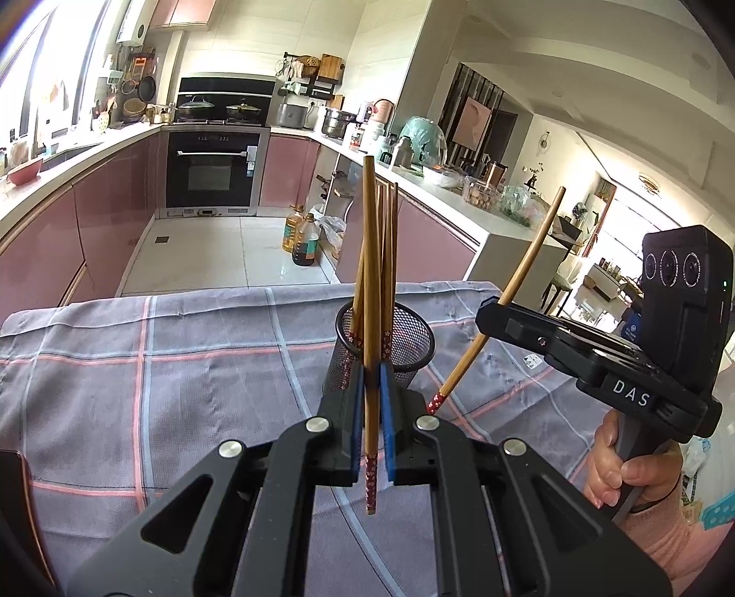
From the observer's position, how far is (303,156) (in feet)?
6.748

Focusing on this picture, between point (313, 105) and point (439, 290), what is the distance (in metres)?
2.583

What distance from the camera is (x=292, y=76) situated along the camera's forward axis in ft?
6.339

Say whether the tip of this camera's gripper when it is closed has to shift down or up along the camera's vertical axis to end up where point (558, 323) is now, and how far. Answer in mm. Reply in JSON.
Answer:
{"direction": "up", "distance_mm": 20}

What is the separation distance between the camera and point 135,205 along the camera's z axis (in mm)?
1261

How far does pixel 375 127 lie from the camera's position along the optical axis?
5.094 feet

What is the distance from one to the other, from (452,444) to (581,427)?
1.339ft

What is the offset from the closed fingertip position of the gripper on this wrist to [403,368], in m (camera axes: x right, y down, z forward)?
(0.025, 0.017, 0.071)

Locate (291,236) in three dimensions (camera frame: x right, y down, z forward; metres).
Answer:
(-0.521, -0.407, 1.825)

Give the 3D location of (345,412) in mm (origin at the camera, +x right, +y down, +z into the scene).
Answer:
(-8, 37, 84)

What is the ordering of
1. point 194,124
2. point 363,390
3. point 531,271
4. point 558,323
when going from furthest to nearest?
point 194,124 > point 531,271 > point 558,323 > point 363,390

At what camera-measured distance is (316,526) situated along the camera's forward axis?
0.527 ft

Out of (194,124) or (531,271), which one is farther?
(194,124)

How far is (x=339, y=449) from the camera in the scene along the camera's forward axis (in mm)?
72

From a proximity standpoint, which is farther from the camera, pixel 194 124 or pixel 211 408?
pixel 194 124

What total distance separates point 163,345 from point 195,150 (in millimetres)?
2098

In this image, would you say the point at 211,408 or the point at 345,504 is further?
the point at 211,408

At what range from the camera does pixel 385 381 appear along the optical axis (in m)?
0.100

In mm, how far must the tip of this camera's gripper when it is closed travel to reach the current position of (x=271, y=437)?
149

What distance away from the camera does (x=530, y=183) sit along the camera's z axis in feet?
13.159

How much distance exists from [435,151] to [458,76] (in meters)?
2.285

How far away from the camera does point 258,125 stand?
1785 mm

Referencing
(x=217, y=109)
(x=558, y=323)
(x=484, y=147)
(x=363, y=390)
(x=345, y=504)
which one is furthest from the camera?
(x=484, y=147)

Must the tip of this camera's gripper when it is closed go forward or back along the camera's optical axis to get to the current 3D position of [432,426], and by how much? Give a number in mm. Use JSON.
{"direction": "back", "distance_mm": 56}

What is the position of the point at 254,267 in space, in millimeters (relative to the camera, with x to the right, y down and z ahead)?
(-715, -186, 1658)

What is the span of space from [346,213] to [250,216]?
1.088m

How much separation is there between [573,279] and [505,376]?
192.84 inches
